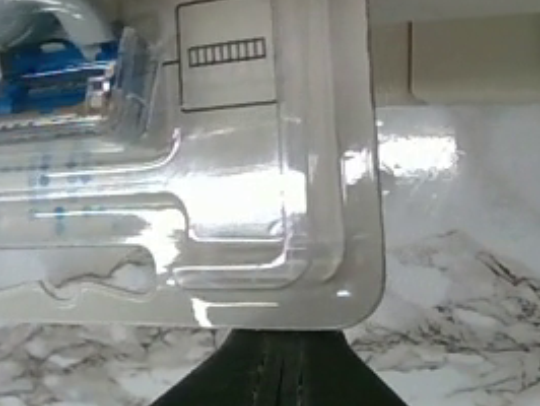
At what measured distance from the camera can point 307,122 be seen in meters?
0.111

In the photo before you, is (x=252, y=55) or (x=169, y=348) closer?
(x=252, y=55)

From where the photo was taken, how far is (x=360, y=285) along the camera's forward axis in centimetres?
11.5

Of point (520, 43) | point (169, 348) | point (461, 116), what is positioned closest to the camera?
point (520, 43)

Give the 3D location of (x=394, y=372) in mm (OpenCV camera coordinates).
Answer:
(56, 76, 354)

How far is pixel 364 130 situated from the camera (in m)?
0.109

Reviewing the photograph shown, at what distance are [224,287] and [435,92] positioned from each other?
0.210 m

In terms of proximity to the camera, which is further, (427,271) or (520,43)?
(427,271)

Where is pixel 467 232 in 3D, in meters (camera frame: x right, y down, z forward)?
(0.084, 0.013, 0.335)

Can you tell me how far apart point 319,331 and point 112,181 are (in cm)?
4.0

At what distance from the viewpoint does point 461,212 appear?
1.100 feet

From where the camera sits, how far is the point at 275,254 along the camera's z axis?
0.382ft

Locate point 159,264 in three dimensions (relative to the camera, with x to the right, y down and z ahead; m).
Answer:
(-0.017, 0.010, 0.125)

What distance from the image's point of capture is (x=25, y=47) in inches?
5.06

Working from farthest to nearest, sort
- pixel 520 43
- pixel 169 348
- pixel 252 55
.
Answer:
pixel 169 348 > pixel 520 43 > pixel 252 55

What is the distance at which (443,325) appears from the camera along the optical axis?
342 millimetres

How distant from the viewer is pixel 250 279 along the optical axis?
0.390 ft

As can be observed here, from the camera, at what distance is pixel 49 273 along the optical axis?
0.440 feet

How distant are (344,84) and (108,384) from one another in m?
0.349

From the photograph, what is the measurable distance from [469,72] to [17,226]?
0.698ft

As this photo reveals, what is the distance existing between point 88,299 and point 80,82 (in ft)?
0.117
